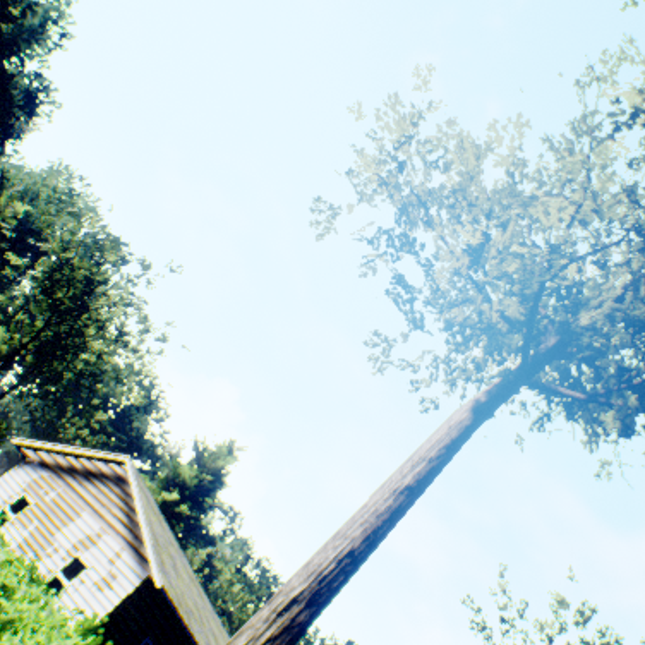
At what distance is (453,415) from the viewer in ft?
32.1

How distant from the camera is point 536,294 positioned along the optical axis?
990 cm

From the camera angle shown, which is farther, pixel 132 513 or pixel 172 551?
pixel 172 551

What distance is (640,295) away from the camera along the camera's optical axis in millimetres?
7996

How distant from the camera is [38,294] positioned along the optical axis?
60.2 meters

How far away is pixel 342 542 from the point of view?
8085 mm

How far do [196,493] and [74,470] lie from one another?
46012mm

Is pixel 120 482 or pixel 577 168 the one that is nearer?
pixel 577 168

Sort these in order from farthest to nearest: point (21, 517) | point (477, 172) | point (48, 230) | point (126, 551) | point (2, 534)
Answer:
point (48, 230) > point (21, 517) > point (126, 551) > point (477, 172) > point (2, 534)

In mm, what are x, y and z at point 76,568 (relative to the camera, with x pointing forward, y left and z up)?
(29477, 11294, -11383)

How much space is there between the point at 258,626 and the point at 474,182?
1256 centimetres

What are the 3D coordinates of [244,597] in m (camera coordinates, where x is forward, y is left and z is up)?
(84.04, 9.88, -37.83)

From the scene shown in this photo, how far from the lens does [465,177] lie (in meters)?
15.3

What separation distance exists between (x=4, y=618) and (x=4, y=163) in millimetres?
93387

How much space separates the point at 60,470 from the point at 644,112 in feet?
83.0

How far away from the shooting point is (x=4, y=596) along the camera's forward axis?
17.5ft

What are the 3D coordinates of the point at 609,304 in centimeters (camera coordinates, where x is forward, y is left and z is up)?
(898, -505, 34)

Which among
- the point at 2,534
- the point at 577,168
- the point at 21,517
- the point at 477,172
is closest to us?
the point at 2,534

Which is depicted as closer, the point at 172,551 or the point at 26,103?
the point at 172,551

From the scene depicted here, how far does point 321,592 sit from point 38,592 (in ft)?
11.9

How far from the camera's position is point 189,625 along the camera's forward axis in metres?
19.9

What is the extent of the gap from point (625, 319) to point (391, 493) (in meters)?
9.01

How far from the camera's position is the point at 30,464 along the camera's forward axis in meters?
26.3
